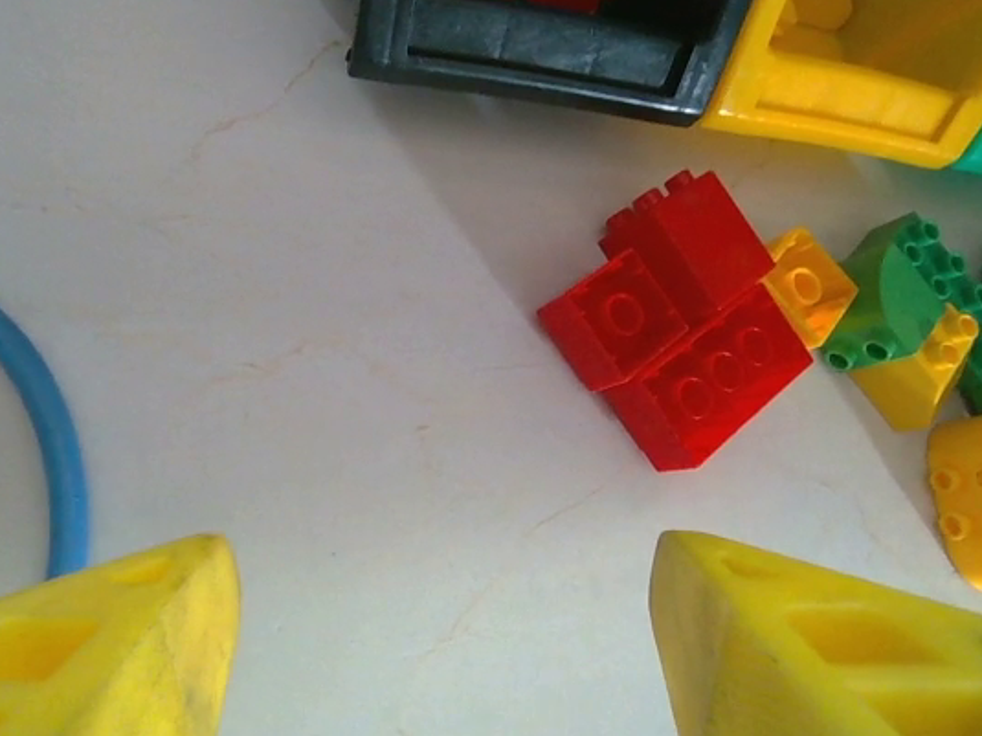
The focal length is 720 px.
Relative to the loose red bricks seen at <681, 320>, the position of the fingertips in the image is lower.
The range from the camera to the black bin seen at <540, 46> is 21.9 cm.
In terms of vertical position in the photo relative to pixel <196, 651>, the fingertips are further up.
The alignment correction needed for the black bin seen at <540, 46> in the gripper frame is 3.0 cm to the right and 4.7 cm up.
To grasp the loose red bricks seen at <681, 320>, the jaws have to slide right.
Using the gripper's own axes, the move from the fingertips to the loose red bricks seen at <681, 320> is 7.5 cm to the right, 3.0 cm down and 13.1 cm forward.
